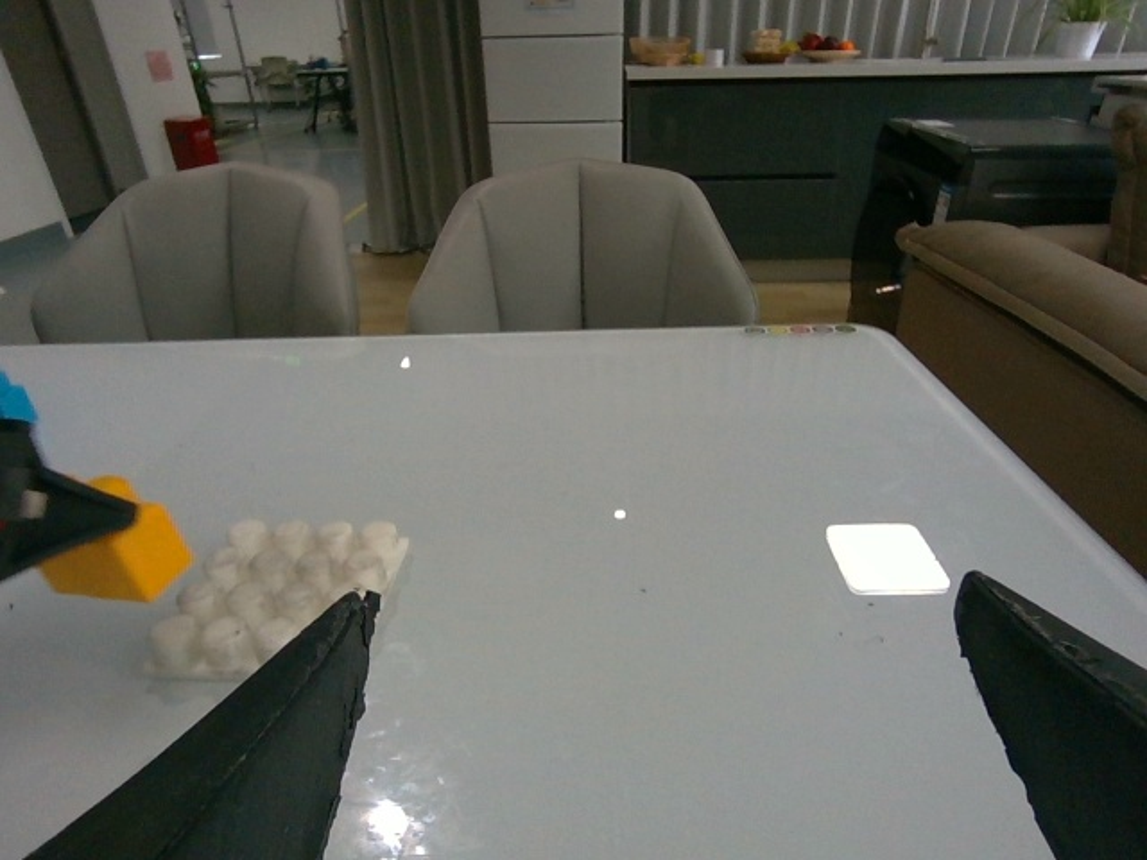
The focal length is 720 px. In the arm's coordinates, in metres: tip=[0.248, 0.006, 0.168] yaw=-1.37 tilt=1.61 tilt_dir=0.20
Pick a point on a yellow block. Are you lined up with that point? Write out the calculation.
Yellow block: at (117, 558)
Where the gripper would land if lowered vertically: below the picture
Gap right in the picture ≈ -0.232 m
Gap up in the picture ≈ 0.194 m
Picture right, in the arm's axes = (cos(yaw), sin(yaw)) = (cos(-1.37), sin(-1.37)) = (0.199, -0.980)
Picture up, in the arm's axes = (-sin(yaw), cos(yaw)) = (0.980, 0.199)
Move = gap right × picture right + gap up × picture up = -0.232 × (0.199, -0.980) + 0.194 × (0.980, 0.199) = (0.144, 0.266) m
Goal = tip + move = (0.248, 0.006) + (0.144, 0.266) = (0.392, 0.272) m
Distance to move = √(0.144² + 0.266²) = 0.302 m
Lined up (within 0.02 m)? 0.302 ≥ 0.02, so no
